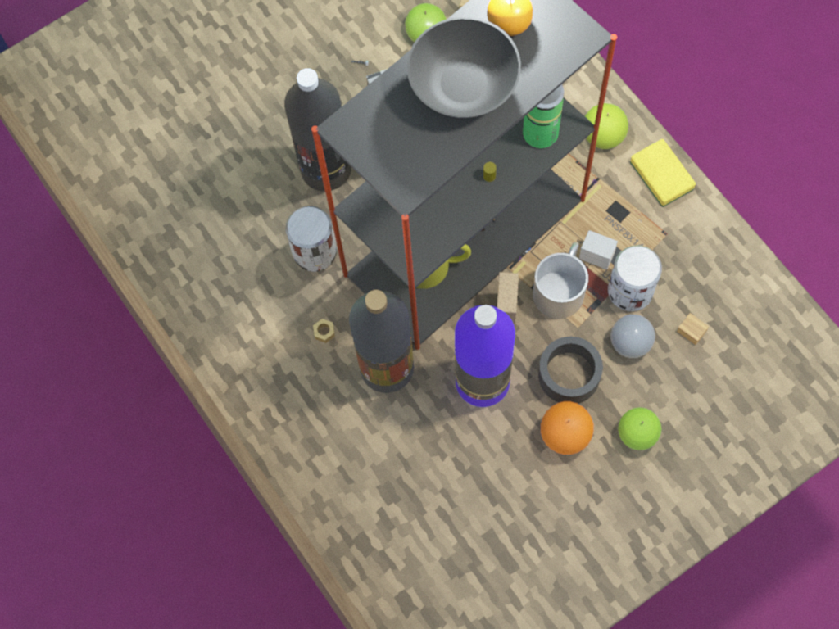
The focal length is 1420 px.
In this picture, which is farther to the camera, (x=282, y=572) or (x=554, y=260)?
(x=282, y=572)

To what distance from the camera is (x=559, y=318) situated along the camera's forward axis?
231.5 centimetres

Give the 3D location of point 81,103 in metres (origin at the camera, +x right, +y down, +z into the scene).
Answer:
(-0.590, -0.368, 2.480)

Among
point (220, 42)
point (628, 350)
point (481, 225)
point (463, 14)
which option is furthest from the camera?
point (220, 42)

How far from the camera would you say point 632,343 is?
2.236 m

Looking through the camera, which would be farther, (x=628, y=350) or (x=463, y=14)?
(x=628, y=350)

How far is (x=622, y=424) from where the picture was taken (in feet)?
7.241

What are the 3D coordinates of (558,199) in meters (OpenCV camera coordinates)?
(0.233, -0.193, 2.382)

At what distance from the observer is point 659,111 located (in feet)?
10.341

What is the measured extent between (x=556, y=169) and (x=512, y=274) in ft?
0.852

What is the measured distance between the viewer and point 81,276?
3.057 m

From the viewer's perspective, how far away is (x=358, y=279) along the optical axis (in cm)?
234.3

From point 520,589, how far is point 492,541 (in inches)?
3.34

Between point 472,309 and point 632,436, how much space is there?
344 mm

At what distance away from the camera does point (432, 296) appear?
2.329 meters

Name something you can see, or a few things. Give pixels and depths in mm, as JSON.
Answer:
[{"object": "block", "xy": [598, 250], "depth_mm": 2307}]

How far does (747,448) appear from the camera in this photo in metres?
2.237

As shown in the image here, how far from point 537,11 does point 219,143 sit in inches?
29.21
